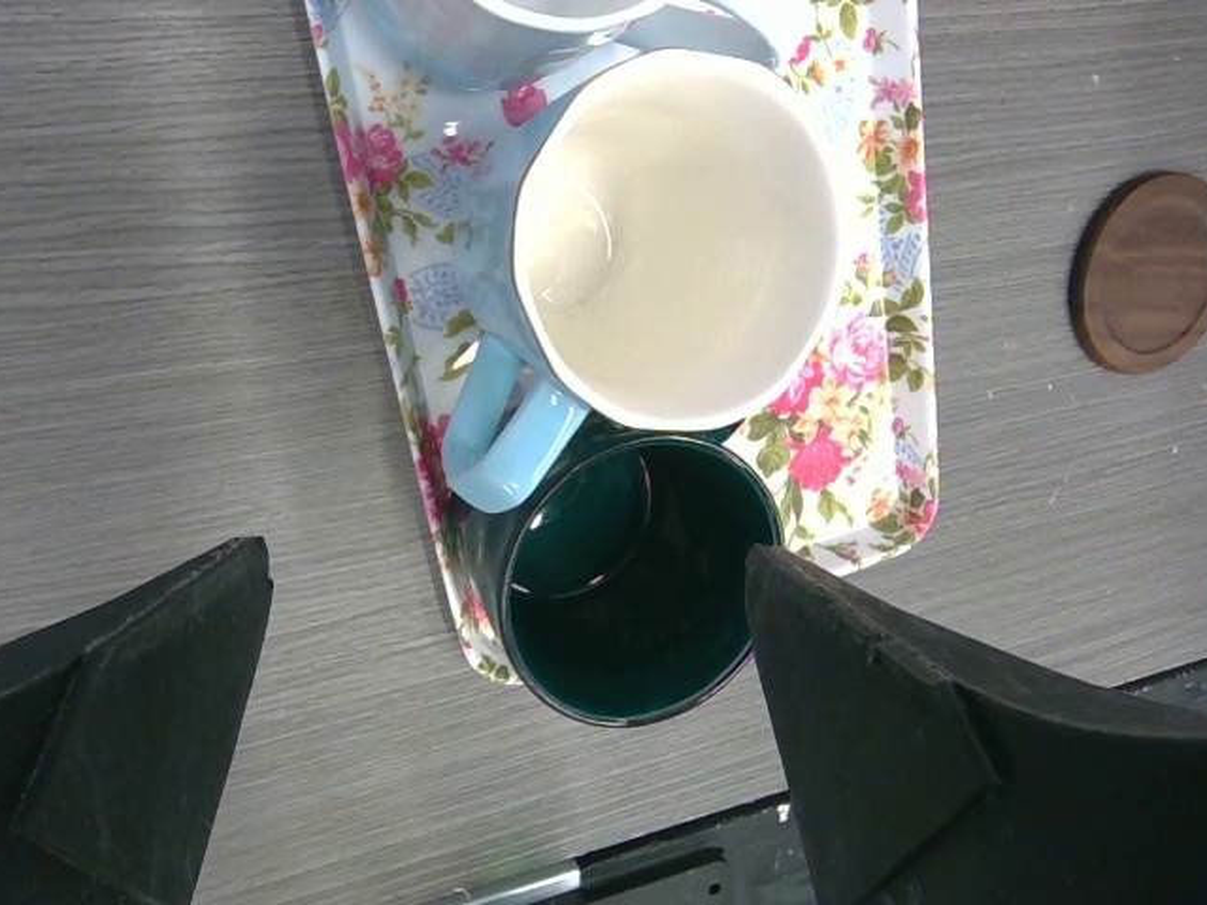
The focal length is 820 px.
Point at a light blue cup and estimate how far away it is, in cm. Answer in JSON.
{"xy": [649, 255], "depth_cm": 25.6}
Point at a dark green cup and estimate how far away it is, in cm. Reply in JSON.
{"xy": [610, 564], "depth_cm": 29.3}
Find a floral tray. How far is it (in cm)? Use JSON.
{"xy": [838, 444], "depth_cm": 34.2}
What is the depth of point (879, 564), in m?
0.367
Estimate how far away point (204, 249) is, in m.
0.258
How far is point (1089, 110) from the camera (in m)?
0.342
